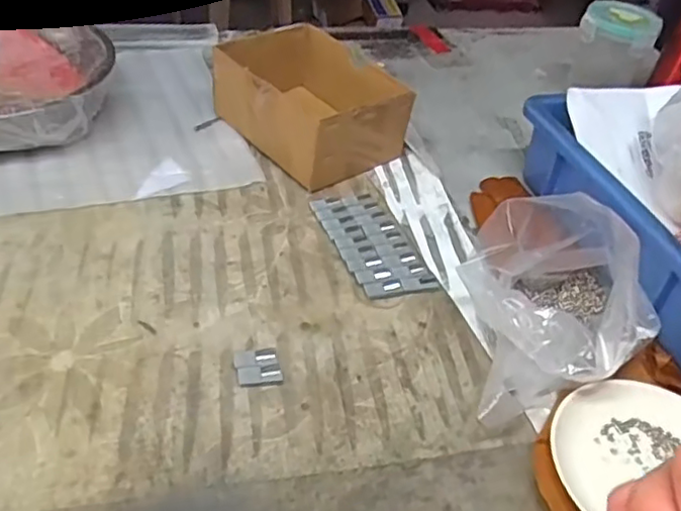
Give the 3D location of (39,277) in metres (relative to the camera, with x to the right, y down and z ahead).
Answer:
(-0.219, 0.016, 0.465)

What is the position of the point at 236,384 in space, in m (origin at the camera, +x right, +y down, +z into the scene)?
(-0.067, 0.083, 0.411)

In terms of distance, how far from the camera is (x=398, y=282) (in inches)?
19.28

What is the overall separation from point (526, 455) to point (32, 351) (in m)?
0.32

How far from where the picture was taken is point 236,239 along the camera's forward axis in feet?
1.70

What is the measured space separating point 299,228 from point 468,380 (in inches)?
7.50

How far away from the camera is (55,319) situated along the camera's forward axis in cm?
43.7

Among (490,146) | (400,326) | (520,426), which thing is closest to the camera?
(520,426)

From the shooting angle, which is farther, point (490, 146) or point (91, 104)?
point (490, 146)

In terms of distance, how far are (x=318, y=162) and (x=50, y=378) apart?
27.2cm

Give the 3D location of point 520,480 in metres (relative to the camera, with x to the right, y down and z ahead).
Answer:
(0.106, 0.132, 0.374)

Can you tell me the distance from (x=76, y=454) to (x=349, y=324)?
0.19m

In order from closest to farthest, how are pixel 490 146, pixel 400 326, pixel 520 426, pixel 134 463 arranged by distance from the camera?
pixel 134 463 < pixel 520 426 < pixel 400 326 < pixel 490 146

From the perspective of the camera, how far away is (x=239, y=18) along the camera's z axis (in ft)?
8.57

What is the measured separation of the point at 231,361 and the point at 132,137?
11.27 inches

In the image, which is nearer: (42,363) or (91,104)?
(42,363)

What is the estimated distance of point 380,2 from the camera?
2.68m

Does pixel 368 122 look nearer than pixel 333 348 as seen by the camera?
No

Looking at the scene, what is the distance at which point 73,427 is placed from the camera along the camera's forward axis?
0.38 metres

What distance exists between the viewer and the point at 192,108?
2.137ft

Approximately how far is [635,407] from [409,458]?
156 mm

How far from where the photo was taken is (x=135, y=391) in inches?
15.78

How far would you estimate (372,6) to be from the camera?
2.70m
